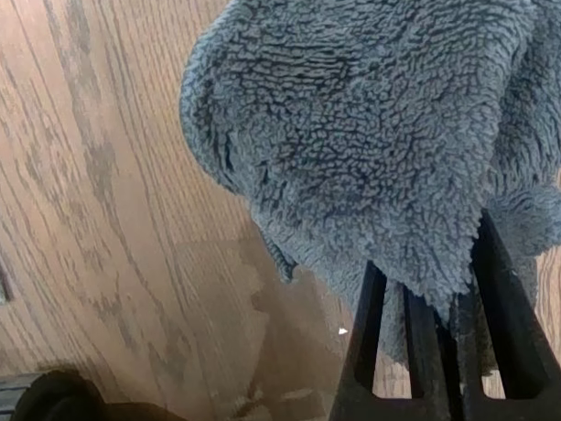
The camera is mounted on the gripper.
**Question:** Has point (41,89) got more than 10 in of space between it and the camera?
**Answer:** Yes.

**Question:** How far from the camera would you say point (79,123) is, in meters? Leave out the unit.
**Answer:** 0.487

